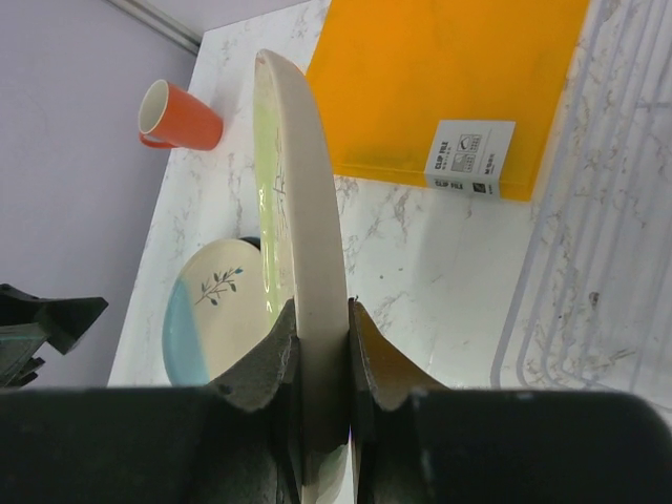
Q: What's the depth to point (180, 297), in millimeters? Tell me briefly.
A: It's about 555mm away.
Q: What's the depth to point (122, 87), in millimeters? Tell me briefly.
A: It's about 717mm away.
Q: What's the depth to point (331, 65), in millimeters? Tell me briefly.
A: It's about 510mm away.
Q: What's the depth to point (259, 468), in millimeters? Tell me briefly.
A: It's about 57mm away.
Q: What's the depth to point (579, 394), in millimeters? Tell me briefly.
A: It's about 34mm away.
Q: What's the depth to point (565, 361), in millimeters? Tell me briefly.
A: It's about 302mm away.
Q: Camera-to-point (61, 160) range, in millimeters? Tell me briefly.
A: The depth is 671mm.
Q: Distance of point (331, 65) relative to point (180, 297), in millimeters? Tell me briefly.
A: I'd say 361mm.
